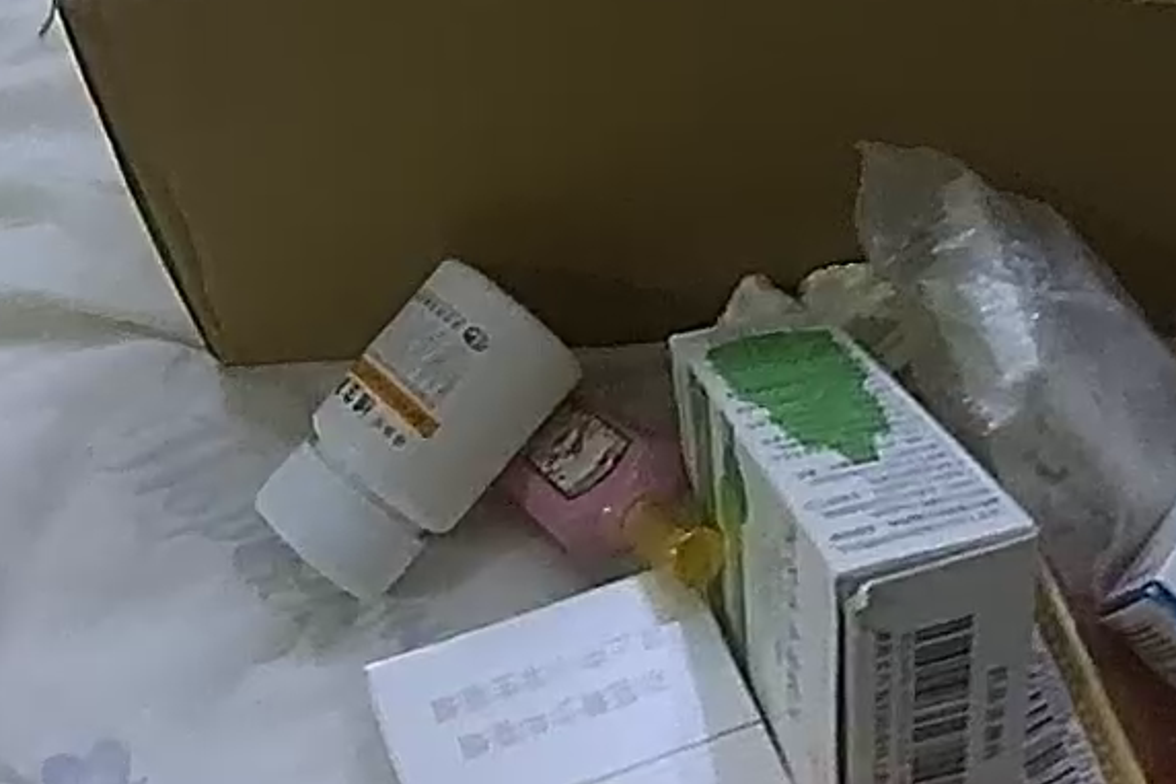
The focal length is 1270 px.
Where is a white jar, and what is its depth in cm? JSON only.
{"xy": [465, 375], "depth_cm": 21.1}
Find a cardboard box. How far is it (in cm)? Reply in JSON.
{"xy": [876, 589], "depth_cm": 14.6}
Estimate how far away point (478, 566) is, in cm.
23.0
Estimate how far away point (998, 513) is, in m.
0.15
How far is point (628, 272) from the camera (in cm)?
23.0
